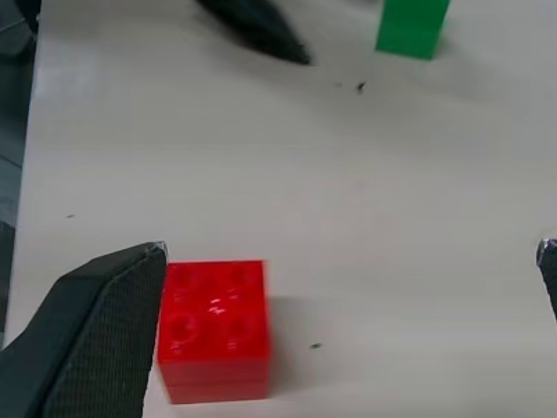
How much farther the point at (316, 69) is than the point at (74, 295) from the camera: 19.8 cm.
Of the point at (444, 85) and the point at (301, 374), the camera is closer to the point at (301, 374).
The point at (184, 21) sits 28.8 cm from the camera.
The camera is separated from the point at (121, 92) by 25.6 cm.
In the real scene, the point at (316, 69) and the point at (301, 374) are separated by 15.3 cm, point to point.
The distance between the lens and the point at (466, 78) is 27.2 cm.
